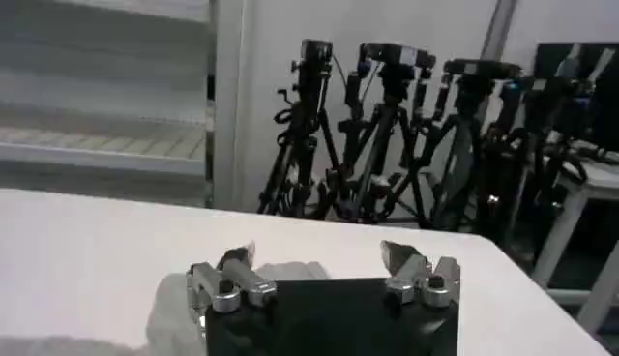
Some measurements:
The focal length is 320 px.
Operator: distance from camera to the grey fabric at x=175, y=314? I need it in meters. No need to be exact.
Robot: 0.28 m
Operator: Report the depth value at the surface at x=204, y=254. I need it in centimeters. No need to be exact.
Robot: 37 cm
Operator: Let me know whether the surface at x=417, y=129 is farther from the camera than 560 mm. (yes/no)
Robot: yes
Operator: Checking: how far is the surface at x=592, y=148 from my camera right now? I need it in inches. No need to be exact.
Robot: 55 in
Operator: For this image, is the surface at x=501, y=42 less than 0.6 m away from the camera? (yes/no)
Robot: no
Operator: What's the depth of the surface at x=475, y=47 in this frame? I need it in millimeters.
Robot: 1428 mm
